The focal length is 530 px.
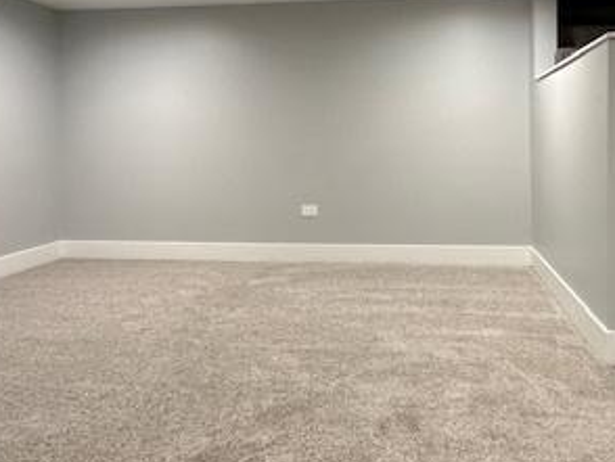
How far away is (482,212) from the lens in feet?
13.7

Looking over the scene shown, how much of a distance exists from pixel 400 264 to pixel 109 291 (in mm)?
2150

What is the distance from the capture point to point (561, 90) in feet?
9.47

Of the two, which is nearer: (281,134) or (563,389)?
(563,389)

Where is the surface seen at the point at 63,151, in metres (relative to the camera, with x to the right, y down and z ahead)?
(-2.15, -0.78, 5.02)

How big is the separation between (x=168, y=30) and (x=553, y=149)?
11.1 ft

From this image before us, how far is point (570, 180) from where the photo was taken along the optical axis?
2830mm

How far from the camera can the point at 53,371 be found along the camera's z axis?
2679 millimetres

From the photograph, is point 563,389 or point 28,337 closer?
point 563,389

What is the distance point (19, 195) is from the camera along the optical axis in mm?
4625

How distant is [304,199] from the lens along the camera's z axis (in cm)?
457

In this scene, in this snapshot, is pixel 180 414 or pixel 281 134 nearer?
pixel 180 414

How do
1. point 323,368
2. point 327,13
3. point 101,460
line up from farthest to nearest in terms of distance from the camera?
1. point 327,13
2. point 323,368
3. point 101,460

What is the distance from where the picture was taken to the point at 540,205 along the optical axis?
12.3 ft

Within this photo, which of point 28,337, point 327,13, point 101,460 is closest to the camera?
point 101,460

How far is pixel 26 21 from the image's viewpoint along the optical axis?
4.48 metres

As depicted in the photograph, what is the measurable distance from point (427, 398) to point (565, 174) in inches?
62.9

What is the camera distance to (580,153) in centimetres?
257

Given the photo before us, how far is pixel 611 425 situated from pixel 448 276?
2.06 m

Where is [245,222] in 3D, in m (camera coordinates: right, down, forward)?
(-0.49, -0.13, 4.72)

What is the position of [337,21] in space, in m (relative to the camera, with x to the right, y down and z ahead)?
(0.27, -1.79, 4.22)

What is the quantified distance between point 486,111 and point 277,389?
2828 mm

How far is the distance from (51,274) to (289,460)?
10.8 ft
